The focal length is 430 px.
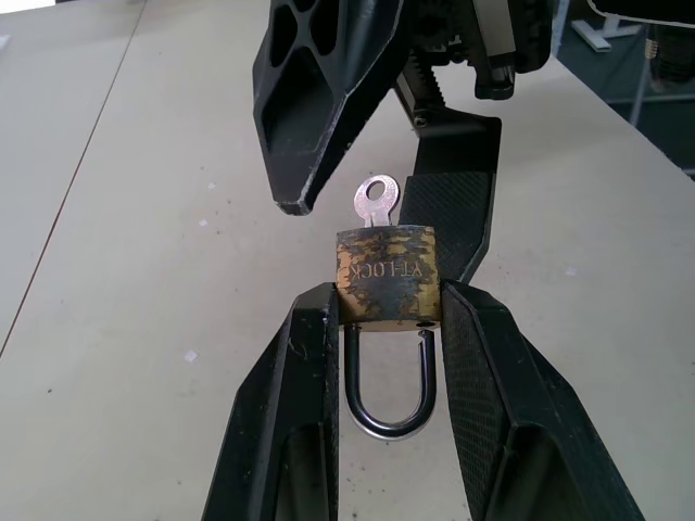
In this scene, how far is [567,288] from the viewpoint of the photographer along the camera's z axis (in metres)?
0.203

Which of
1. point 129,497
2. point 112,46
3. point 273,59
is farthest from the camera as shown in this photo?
point 112,46

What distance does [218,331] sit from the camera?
0.686 ft

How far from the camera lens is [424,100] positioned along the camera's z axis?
137 mm

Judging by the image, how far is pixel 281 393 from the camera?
0.205ft

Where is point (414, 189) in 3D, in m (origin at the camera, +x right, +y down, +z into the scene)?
(0.021, -0.023, 0.136)

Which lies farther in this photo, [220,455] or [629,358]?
[629,358]

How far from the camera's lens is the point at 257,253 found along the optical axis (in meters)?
0.240

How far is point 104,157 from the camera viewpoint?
319 millimetres

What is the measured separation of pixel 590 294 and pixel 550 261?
0.025 m

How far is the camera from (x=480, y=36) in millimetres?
112

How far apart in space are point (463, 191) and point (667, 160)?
203mm

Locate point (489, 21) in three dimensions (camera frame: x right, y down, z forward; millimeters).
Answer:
(36, -62, 108)

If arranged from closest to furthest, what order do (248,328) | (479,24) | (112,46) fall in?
1. (479,24)
2. (248,328)
3. (112,46)

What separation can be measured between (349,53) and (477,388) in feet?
0.192

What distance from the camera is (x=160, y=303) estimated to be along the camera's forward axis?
225 mm

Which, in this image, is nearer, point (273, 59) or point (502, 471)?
point (502, 471)

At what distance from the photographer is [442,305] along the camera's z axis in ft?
0.317

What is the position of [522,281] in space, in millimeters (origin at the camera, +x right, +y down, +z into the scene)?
(85, 9, 208)

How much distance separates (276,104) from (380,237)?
0.036m

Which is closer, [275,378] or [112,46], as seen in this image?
[275,378]

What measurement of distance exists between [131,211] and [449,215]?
0.227 m

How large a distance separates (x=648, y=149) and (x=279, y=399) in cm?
29.3
